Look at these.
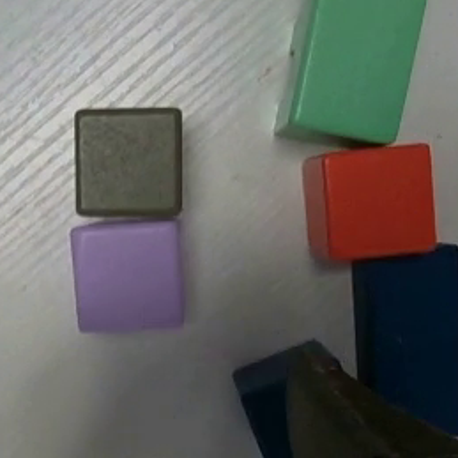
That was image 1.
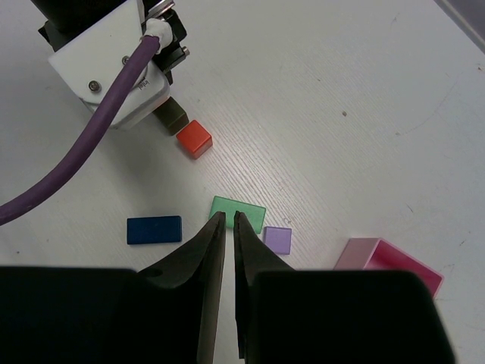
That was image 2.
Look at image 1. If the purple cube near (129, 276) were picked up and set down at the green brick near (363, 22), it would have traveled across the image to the right.
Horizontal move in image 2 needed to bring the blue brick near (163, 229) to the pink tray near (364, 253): right.
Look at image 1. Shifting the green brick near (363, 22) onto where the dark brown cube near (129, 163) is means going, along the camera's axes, 6.2cm left, 3.7cm down and 0.6cm forward.
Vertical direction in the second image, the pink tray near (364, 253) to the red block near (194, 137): up.
